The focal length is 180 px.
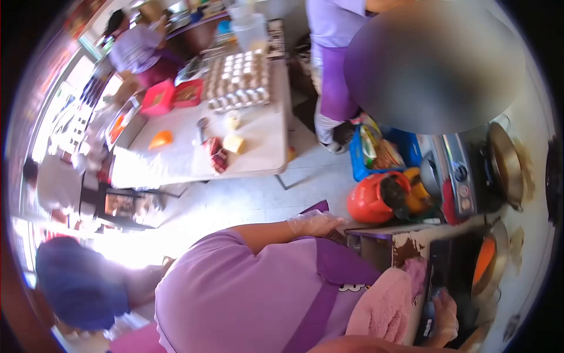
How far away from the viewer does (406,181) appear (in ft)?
2.523

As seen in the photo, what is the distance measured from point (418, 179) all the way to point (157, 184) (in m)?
1.420

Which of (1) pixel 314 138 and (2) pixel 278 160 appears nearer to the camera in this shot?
(2) pixel 278 160

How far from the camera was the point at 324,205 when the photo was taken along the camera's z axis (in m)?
0.714

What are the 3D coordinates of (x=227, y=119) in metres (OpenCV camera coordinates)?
(-0.244, -0.259, 0.707)

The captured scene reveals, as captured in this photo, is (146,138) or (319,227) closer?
(319,227)

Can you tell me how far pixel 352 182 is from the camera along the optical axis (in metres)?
1.414

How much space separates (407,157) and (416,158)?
0.230 ft

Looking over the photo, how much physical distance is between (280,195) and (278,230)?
0.920 meters

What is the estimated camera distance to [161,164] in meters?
0.772

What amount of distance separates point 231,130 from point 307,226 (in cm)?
51.6

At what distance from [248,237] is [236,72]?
65.4 centimetres

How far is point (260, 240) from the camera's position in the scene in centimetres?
41.3

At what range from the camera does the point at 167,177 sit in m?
0.740

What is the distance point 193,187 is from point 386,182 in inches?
60.45

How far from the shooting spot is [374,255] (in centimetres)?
78.4

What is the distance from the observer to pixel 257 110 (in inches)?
29.72

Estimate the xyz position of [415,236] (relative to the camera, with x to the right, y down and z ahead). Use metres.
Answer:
(0.461, 0.197, 0.494)

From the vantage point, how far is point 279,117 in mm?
733

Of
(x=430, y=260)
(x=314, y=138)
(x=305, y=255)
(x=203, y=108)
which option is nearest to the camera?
(x=305, y=255)

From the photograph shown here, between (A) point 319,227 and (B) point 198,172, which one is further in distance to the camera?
(B) point 198,172

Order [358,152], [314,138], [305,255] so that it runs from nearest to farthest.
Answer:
1. [305,255]
2. [358,152]
3. [314,138]

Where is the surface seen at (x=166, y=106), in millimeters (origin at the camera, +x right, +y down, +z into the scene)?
(-698, -438, 818)
